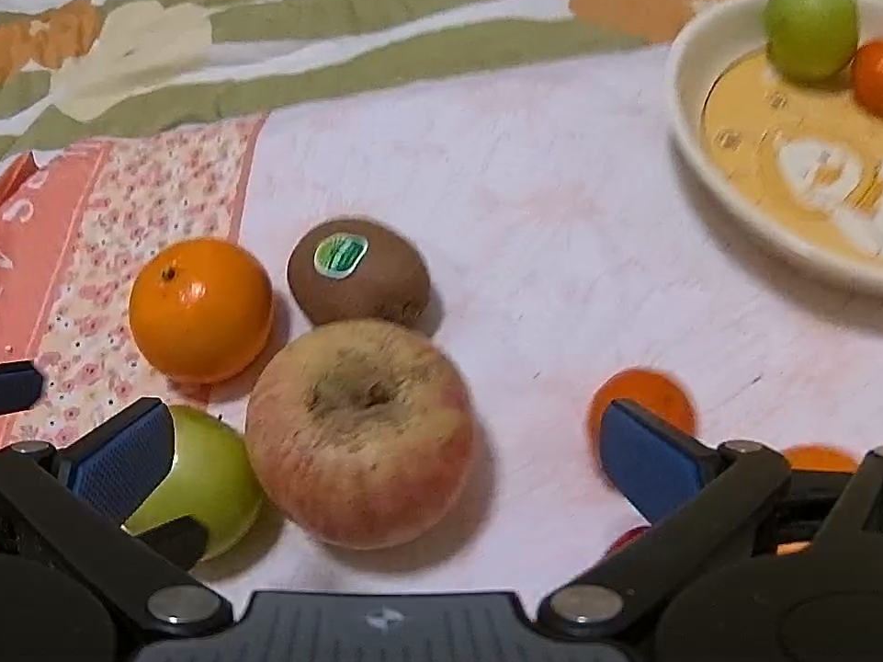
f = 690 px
From the image, the width of the red apple located at (x=359, y=431) is estimated at 2.8 in.
From where the picture was taken, the red apple located at (x=359, y=431) is about 7.3 in away.
